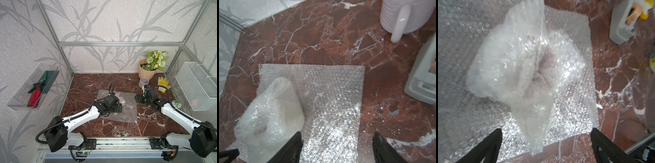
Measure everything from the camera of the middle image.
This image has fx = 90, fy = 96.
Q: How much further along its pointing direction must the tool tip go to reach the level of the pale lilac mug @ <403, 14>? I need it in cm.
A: roughly 12cm
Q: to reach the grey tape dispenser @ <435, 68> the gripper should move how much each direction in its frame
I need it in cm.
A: right: 16cm, up: 4cm, forward: 9cm
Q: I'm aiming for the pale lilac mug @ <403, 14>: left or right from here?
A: right
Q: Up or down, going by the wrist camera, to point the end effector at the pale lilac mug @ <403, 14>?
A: up
